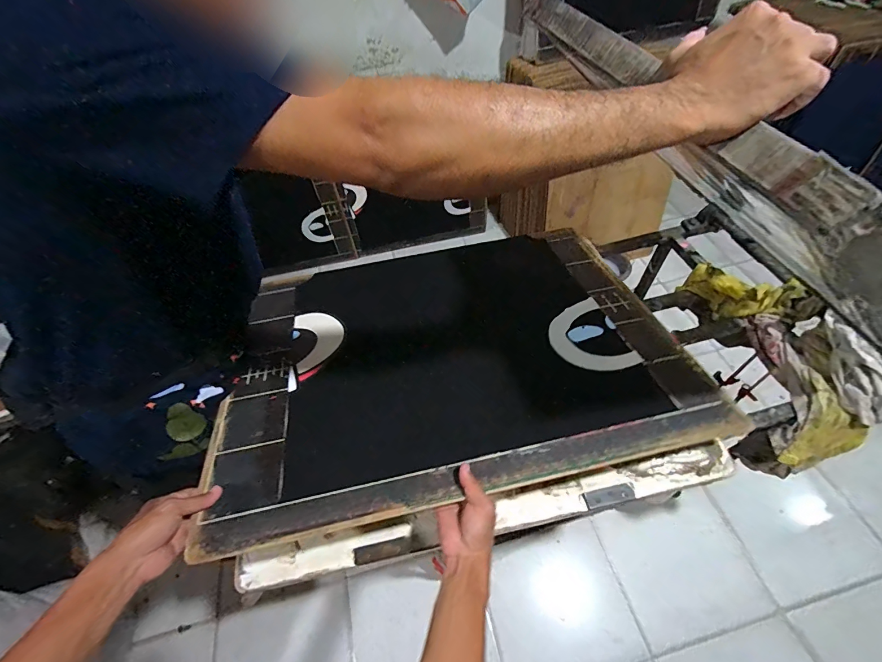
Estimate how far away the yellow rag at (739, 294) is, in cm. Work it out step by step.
Endpoints: (677, 287), (819, 312)
Physical span ~ 30.6 cm
Span in pixels = sqrt((819 - 677)**2 + (312 - 287)**2) = 144 px
Focal length ~ 380 px
Depth = focal length * physical span / span in pixels = 380 * 30.6 / 144 = 80.8 cm
